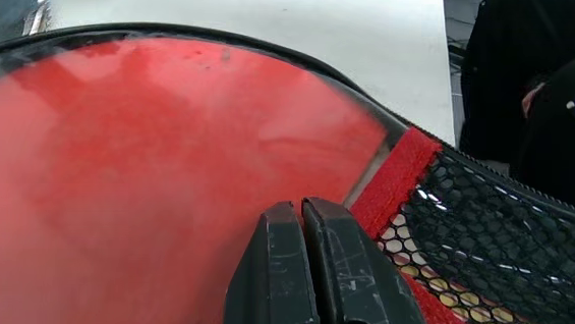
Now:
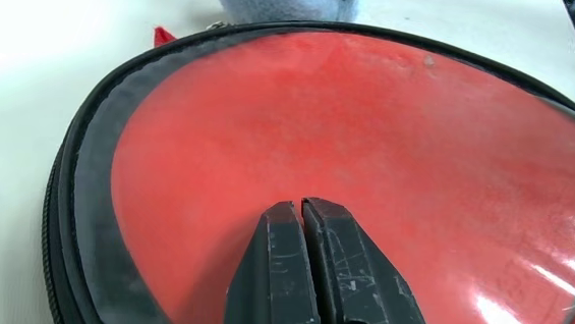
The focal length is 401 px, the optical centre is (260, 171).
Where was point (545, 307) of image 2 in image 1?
hidden
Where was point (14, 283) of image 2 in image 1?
out of view
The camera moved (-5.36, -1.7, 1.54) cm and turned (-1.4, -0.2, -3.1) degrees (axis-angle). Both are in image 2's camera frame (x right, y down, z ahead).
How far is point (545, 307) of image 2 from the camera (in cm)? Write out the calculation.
Same point in image 1: hidden, so can't triangulate
Depth by eye ≈ 9.9 cm
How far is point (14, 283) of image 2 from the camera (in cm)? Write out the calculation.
Same point in image 1: out of view, so can't triangulate
Depth by eye ≈ 11.7 cm
